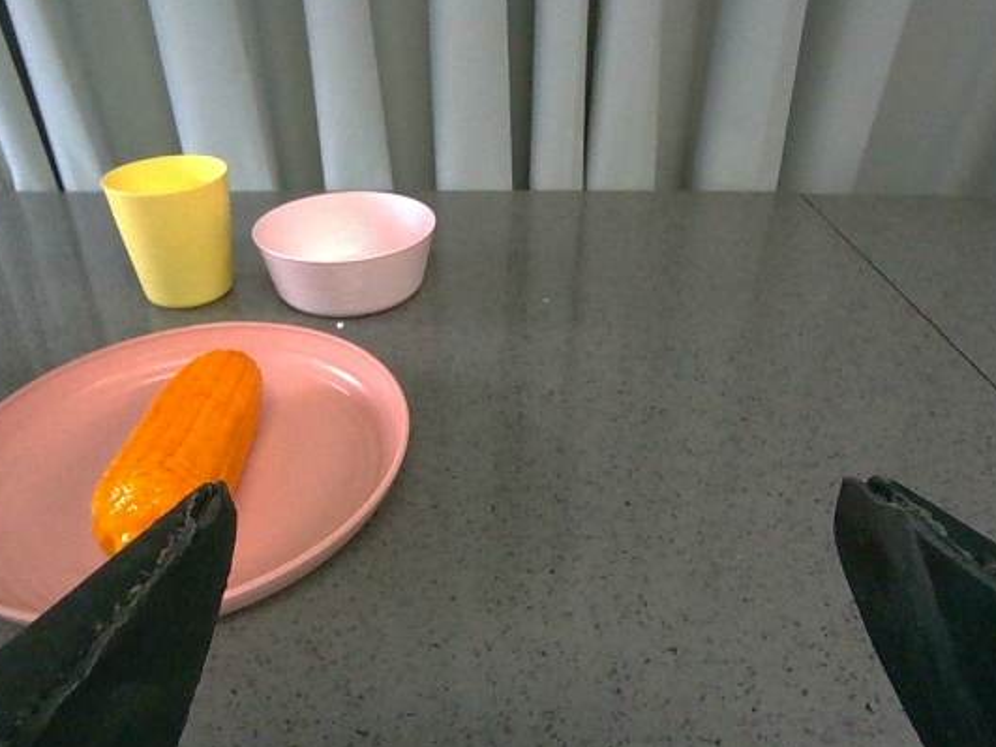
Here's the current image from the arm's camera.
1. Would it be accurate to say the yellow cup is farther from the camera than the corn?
yes
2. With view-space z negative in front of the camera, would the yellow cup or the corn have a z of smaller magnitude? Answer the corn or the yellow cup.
the corn
